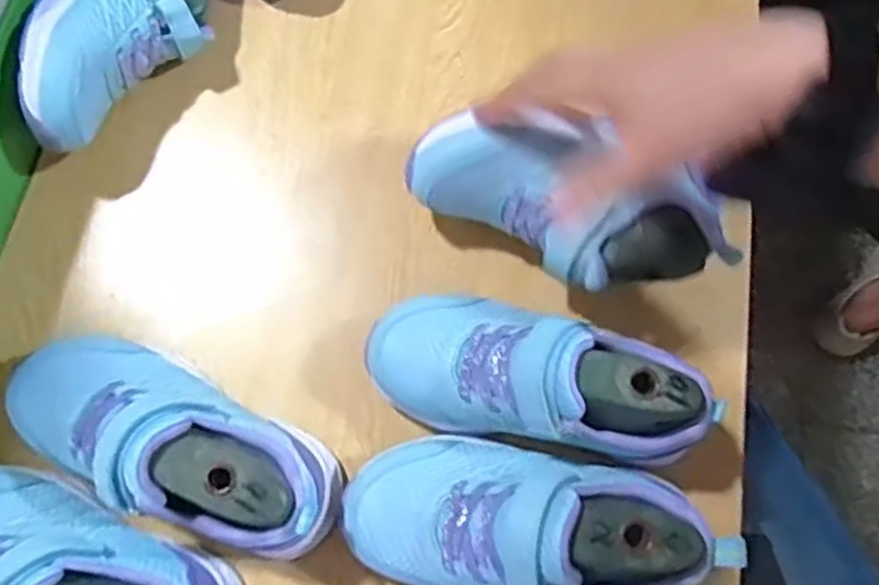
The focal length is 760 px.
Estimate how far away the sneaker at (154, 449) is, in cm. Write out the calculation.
Edges: (17, 364), (326, 536)
True size parallel to the image plane ≈ 18.7 cm
Apparent size = √((326 - 17)² + (536 - 364)²) = 354 px
Depth = focal length × true size / apparent size = 760 × 18.7 / 354 = 40.1 cm
